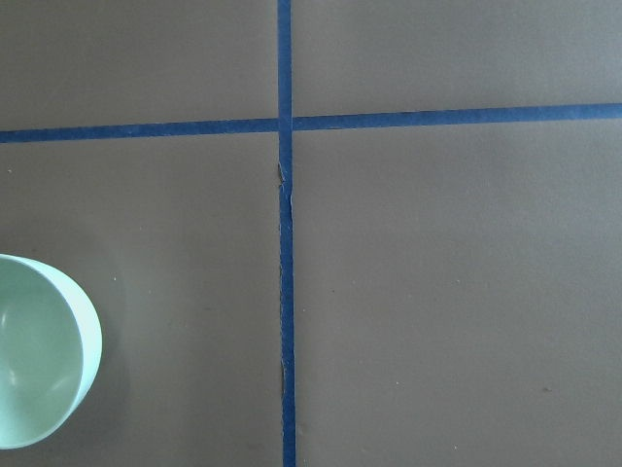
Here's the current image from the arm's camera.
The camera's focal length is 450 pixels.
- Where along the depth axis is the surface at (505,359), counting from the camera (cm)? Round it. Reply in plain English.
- Along the camera's viewing axis, the surface at (505,359) is 32 cm out.
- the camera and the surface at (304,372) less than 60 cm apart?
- yes
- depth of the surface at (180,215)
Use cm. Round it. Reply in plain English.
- The distance between the lens and the surface at (180,215) is 35 cm.
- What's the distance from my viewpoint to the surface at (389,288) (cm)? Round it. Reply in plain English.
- From the viewpoint of this photo, the surface at (389,288) is 33 cm away.
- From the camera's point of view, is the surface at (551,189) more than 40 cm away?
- no
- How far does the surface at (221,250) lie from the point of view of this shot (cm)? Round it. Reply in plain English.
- Looking through the camera, the surface at (221,250) is about 35 cm away.
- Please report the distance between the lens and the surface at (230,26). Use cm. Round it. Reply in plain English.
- From the viewpoint of this photo, the surface at (230,26) is 34 cm away.
